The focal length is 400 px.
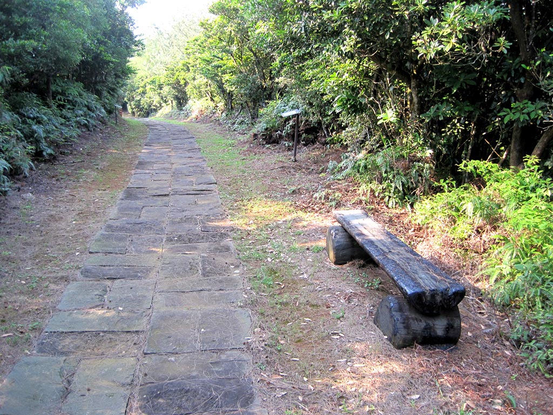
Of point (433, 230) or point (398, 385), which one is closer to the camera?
point (398, 385)

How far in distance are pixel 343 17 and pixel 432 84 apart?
1647 millimetres

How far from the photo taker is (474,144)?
5621 millimetres

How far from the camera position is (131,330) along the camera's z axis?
3166mm

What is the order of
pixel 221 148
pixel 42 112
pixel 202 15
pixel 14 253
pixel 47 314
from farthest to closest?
1. pixel 202 15
2. pixel 221 148
3. pixel 42 112
4. pixel 14 253
5. pixel 47 314

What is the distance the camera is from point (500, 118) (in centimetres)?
511

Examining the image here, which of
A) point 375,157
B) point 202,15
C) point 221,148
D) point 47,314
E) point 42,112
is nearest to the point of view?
point 47,314

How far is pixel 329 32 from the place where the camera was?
18.9 ft

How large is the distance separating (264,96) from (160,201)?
29.7 feet

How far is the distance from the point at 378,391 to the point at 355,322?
809 millimetres

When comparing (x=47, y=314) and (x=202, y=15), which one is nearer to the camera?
(x=47, y=314)

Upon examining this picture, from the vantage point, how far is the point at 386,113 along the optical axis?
6105 mm

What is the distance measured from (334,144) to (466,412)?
754 centimetres

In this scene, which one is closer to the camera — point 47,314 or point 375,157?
point 47,314

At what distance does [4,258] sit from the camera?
4262 millimetres

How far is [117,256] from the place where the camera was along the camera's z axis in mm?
4473

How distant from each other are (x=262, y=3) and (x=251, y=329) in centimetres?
743

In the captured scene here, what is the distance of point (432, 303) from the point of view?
2818mm

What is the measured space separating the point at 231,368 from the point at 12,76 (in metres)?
7.73

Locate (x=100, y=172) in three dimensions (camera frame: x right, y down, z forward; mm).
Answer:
(-3701, -733, 8422)

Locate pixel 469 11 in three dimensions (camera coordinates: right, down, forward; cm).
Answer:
(188, -191, 390)

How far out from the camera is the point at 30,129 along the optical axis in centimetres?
805

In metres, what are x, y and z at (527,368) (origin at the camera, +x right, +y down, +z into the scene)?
(1.72, 1.10, 2.74)
